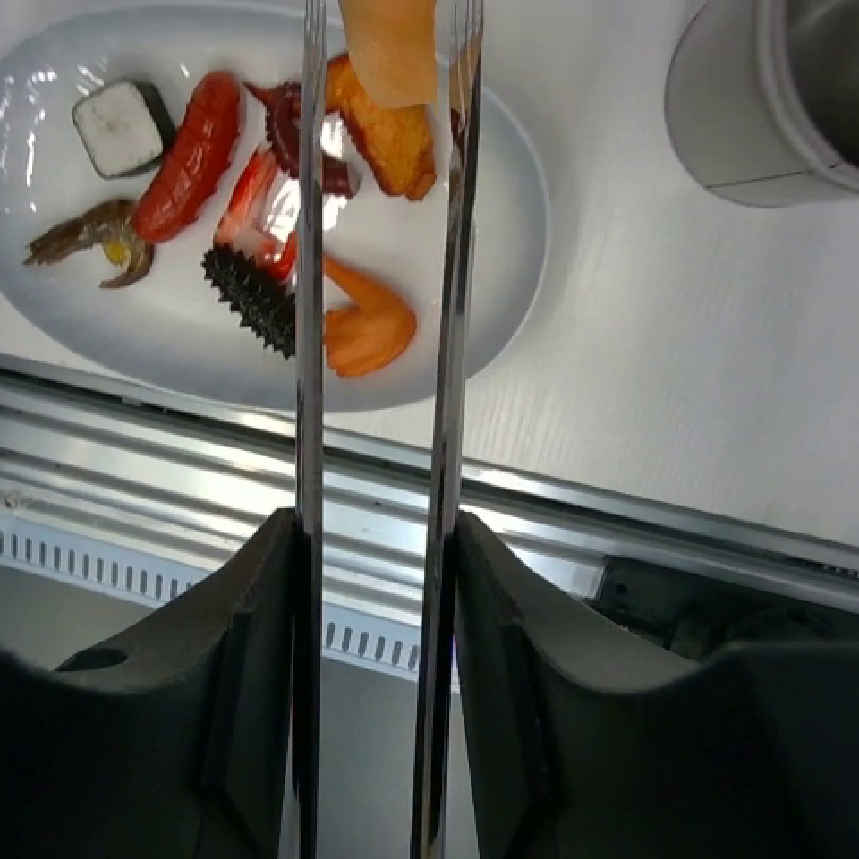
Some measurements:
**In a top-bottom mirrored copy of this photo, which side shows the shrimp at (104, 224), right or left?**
Left

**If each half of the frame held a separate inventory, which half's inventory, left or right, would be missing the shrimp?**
Right

